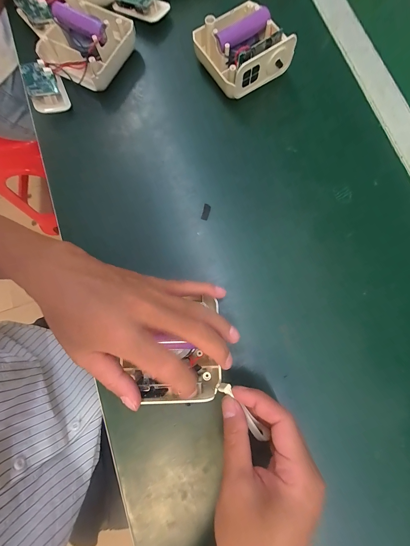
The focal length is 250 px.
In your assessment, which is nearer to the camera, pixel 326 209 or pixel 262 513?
pixel 262 513

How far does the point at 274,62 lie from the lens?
0.282 m

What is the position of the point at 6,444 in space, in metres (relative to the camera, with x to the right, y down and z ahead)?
(-0.199, 0.172, 0.248)

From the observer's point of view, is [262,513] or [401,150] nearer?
[262,513]

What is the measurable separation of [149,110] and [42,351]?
370mm

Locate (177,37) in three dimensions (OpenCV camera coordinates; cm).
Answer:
(-3.8, -32.4, 33.9)

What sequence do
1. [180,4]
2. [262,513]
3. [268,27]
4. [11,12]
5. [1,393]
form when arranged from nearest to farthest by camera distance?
[262,513] < [1,393] < [268,27] < [180,4] < [11,12]

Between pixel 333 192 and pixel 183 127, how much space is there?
20.1cm

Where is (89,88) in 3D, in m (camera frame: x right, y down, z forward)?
(-0.147, -0.234, 0.312)

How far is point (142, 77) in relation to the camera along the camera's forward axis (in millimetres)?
329

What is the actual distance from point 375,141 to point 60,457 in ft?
1.773

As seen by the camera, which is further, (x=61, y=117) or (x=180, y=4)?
(x=180, y=4)

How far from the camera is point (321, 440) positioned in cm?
24.0

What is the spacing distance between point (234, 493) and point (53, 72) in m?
0.471

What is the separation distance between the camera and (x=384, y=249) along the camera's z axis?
27.5 cm

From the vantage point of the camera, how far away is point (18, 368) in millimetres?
273

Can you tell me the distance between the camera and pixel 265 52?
0.267 metres

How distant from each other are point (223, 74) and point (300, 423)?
0.389m

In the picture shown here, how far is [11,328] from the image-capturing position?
14.44 inches

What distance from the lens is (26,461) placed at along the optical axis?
10.26 inches

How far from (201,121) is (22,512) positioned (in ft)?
1.542

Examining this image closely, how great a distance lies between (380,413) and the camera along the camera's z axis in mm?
241

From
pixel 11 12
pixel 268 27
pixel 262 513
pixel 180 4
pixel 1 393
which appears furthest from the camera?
pixel 11 12
